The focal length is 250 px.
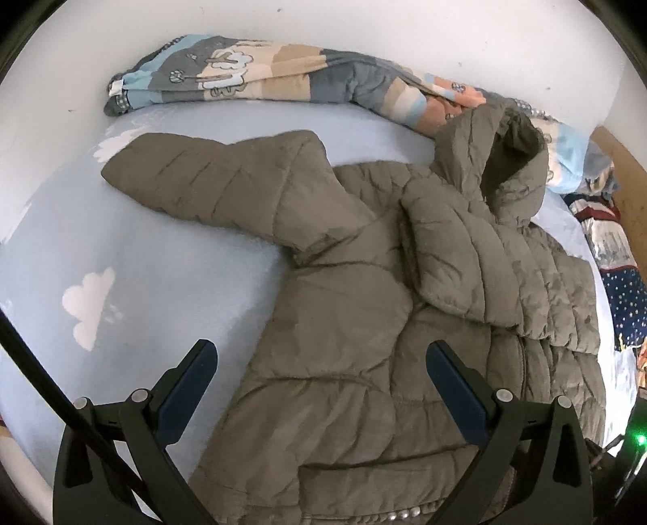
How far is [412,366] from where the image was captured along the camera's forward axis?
6.77 inches

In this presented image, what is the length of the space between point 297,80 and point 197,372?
0.595 m

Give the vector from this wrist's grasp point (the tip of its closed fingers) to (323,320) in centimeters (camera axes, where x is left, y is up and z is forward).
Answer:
(-0.2, -0.4, 5.3)

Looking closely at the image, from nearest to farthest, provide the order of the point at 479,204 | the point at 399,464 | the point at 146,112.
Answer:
the point at 399,464
the point at 479,204
the point at 146,112

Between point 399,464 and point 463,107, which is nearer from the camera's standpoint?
point 399,464

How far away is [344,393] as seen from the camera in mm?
157

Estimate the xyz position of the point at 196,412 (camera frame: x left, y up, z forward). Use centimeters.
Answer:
(10.4, -12.0, 16.2)

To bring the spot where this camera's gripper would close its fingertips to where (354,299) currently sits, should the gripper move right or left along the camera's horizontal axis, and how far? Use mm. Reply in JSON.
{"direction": "right", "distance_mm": 26}

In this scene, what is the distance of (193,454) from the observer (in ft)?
0.460

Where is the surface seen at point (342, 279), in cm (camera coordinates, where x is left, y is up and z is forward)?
(-1.7, -0.9, 20.3)

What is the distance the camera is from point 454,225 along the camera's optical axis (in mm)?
218

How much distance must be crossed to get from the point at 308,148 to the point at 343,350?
0.678 ft

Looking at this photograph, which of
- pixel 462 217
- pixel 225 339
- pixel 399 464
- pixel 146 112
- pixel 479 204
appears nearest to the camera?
pixel 399 464

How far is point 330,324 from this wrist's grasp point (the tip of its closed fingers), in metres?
0.053

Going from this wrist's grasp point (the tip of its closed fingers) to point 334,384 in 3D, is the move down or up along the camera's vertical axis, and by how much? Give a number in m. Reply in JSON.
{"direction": "down", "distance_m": 0.046}

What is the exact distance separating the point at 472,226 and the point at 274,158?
0.730 feet

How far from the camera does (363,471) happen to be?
5.00 inches

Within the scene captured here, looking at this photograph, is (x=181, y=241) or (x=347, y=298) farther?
(x=181, y=241)

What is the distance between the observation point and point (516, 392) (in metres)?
0.163

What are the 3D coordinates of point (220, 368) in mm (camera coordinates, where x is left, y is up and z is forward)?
(85, -85, 186)

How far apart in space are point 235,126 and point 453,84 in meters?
0.609

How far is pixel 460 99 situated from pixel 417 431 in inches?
27.99

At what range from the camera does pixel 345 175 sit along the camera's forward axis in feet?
1.027

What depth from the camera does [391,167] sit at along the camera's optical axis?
1.096ft

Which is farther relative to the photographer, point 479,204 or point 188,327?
point 479,204

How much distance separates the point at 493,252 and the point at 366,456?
23.2cm

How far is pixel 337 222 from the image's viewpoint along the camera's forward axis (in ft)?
0.714
